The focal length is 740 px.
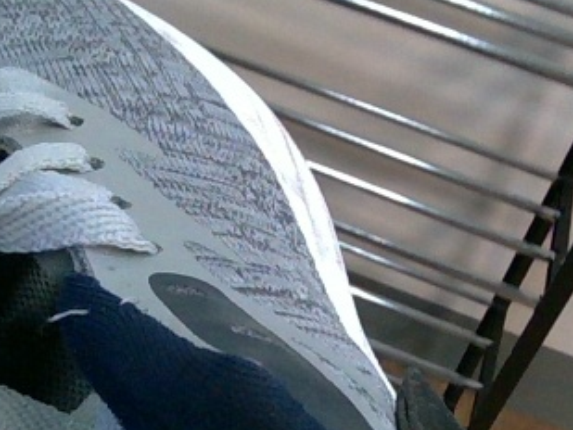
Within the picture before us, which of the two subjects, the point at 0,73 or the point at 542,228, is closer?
the point at 0,73

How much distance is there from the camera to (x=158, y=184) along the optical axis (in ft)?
0.414

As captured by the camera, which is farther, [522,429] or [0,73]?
[522,429]

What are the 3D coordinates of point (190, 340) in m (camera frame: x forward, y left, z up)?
(0.080, 0.010, -0.013)

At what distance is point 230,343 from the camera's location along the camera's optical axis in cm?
8.0

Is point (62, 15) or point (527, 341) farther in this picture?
point (527, 341)

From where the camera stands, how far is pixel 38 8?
16.2 cm

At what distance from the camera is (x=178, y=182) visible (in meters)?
0.130

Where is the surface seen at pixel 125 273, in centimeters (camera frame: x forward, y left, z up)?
(9.3, 2.0, -0.7)

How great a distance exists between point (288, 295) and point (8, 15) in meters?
0.092

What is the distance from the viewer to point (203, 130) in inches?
5.88

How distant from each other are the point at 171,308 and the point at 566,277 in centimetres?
38.0

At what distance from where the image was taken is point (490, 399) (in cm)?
50.5

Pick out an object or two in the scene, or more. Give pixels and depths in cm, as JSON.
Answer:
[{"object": "grey sneaker", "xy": [106, 128], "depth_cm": 13.7}]

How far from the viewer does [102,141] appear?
132mm

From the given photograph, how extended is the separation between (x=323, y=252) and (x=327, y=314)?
3.6 centimetres

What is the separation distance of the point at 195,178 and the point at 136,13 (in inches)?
2.13

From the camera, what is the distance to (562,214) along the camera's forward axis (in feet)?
1.742
